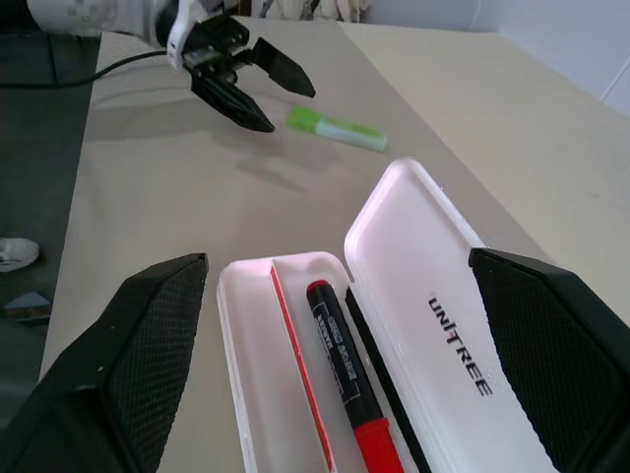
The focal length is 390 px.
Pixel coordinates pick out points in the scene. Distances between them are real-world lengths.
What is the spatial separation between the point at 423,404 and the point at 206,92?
11.83 inches

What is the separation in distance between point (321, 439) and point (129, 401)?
7.12 inches

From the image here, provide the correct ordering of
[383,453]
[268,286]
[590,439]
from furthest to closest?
[268,286] → [383,453] → [590,439]

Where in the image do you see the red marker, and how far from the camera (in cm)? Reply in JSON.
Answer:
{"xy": [345, 395], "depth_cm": 22.1}

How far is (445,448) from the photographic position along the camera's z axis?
202 mm

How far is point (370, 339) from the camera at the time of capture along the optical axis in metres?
0.254

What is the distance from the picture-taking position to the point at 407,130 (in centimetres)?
50.6

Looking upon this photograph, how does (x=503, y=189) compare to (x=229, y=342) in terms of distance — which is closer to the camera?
(x=229, y=342)

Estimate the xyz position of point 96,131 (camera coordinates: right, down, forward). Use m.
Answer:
(-0.206, -0.101, 0.373)

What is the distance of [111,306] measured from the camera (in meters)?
0.069

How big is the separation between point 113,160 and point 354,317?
258 mm

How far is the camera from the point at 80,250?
278mm

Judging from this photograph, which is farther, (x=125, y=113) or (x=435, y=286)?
(x=125, y=113)

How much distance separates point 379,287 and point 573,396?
0.637ft

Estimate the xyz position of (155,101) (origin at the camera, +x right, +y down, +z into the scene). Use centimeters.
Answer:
(-17.1, -14.8, 42.7)

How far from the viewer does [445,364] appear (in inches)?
8.11

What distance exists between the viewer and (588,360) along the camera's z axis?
0.201ft

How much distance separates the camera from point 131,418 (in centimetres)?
6.1
